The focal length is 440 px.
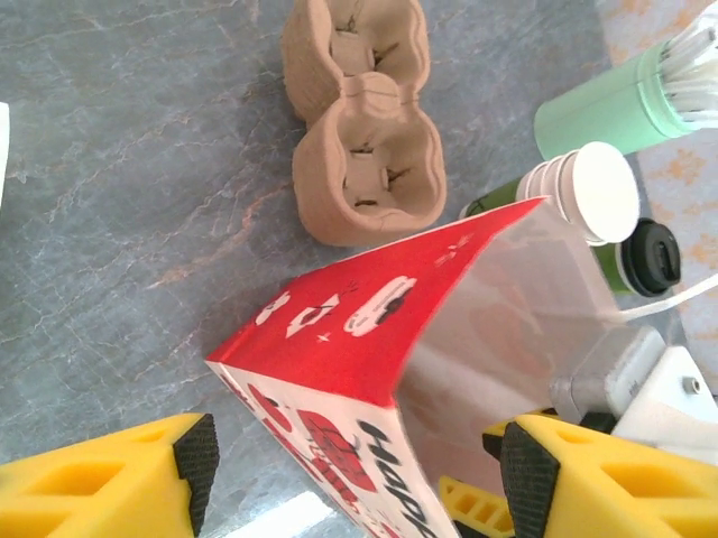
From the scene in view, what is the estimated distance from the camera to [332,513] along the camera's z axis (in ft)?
1.280

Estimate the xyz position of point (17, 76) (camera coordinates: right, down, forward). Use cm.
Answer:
(-24.4, -14.0, 31.7)

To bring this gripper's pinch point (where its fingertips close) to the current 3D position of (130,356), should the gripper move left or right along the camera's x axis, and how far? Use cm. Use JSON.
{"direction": "left", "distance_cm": 16.9}

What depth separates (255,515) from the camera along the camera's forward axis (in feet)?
1.175

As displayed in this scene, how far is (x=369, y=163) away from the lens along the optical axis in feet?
1.221

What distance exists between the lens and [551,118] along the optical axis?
57.0cm

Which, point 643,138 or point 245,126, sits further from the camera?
point 643,138

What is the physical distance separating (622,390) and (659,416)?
0.013 metres

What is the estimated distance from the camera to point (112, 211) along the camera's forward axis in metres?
0.336

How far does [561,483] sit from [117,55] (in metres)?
0.415

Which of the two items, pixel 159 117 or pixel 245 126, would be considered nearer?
pixel 159 117

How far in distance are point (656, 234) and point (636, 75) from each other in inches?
6.85

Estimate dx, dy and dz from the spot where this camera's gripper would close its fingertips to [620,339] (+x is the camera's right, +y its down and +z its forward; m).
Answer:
(0.093, -0.010, 0.060)

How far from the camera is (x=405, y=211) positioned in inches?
14.31

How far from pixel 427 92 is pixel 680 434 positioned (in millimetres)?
450

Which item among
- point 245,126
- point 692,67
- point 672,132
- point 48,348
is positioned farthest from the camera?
point 672,132

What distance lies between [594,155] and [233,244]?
31.9cm

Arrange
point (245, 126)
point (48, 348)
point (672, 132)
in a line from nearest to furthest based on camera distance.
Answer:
point (48, 348) < point (245, 126) < point (672, 132)

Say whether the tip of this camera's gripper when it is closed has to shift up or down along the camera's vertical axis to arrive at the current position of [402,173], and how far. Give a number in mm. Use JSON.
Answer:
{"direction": "up", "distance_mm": 116}

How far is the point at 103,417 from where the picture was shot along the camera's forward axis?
1.039 feet

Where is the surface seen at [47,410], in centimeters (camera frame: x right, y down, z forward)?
(-21.1, 9.7, 30.1)

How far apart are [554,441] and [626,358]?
8.6 centimetres

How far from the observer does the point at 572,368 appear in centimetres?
15.4

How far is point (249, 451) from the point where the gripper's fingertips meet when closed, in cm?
30.5

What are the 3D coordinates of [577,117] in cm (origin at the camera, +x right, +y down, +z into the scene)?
(27.4, -18.8, 53.7)

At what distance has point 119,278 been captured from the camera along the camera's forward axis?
33.3cm
